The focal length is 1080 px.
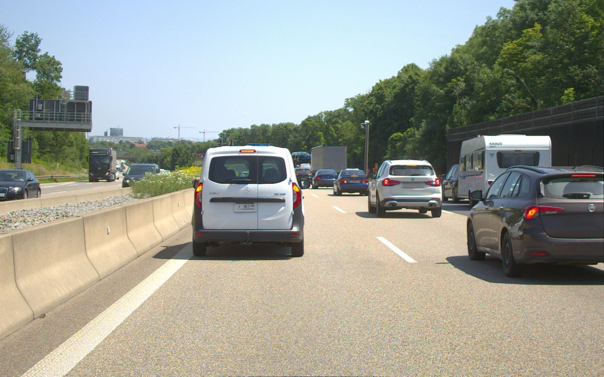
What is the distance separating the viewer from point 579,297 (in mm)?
12003

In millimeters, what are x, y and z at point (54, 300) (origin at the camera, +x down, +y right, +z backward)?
(1140, -2438, -10697)

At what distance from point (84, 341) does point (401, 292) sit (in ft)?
14.6

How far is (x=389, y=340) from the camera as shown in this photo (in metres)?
9.00

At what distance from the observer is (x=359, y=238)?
68.5 feet

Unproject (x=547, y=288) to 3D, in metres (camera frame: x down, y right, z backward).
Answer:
(1.23, 2.94, -12.81)

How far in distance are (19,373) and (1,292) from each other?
6.43ft

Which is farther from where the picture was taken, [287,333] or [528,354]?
[287,333]

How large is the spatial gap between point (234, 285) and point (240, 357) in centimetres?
488

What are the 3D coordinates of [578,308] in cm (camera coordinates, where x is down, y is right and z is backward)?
(128, 287, -1111)

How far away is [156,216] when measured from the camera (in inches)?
774

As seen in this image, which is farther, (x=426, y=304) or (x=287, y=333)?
(x=426, y=304)

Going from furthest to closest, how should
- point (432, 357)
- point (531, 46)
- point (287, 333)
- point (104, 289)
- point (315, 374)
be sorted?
point (531, 46) → point (104, 289) → point (287, 333) → point (432, 357) → point (315, 374)

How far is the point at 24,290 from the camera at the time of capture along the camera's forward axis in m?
9.96

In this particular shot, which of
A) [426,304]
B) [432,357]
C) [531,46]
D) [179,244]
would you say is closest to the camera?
[432,357]

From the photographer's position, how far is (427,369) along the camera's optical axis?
778cm

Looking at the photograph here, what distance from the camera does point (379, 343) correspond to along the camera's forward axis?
8998mm

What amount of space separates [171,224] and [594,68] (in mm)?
47228

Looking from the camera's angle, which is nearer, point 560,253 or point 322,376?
point 322,376

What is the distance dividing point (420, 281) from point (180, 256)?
4.72 metres

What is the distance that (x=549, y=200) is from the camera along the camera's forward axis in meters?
13.3

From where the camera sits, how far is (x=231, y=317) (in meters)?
10.4

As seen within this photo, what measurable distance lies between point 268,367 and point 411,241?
12551 millimetres
